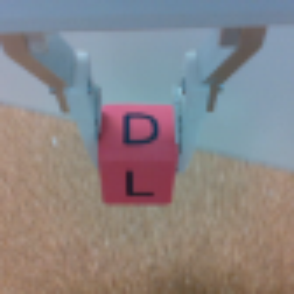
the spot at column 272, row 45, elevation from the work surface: 114 mm.
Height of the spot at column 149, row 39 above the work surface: 91 mm.
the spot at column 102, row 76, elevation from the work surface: 45 mm.
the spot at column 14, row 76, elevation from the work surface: 30 mm.
